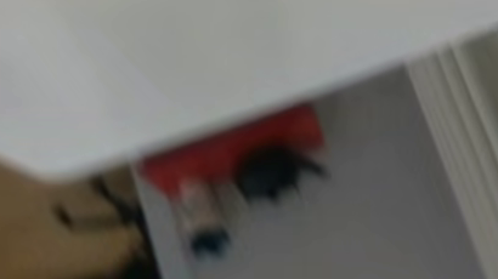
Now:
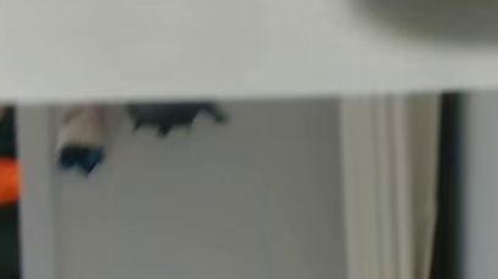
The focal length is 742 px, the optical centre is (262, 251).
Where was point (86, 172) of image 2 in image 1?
[217, 253]
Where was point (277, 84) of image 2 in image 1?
[326, 56]
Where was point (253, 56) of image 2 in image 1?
[291, 25]
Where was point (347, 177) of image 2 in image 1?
[453, 181]
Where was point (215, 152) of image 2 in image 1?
[326, 202]
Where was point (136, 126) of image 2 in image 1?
[248, 201]
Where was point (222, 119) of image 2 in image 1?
[324, 171]
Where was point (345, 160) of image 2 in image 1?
[446, 166]
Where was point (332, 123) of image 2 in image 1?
[427, 142]
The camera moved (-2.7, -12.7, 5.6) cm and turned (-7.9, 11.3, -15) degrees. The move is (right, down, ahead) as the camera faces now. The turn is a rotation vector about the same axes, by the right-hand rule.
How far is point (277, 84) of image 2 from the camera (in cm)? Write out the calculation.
Match in image 1: (326, 56)
Lens distortion: small
With the camera's turn undone = (326, 56) rotated by (7.9, -11.3, 15) degrees = (244, -51)
Parallax in y = -51 - 84 = -135 px
Pixels from centre = -51 - 251 = -302 px
Depth = (focal length * move down - pixels from centre * move ahead) / parallax = (742 * (-12.7) - (-302) * 5.6) / (-135) = (-9423.4 - (-1691.2)) / (-135) = -7732.2 / (-135) = 57.3 cm
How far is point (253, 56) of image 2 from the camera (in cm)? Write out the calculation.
Match in image 1: (291, 25)
Lens distortion: small
With the camera's turn undone = (291, 25) rotated by (7.9, -11.3, 15) degrees = (218, -96)
Parallax in y = -96 - 56 = -152 px
Pixels from centre = -96 - 251 = -347 px
Depth = (focal length * move down - pixels from centre * move ahead) / parallax = (742 * (-12.7) - (-347) * 5.6) / (-152) = (-9423.4 - (-1943.2)) / (-152) = -7480.2 / (-152) = 49.2 cm
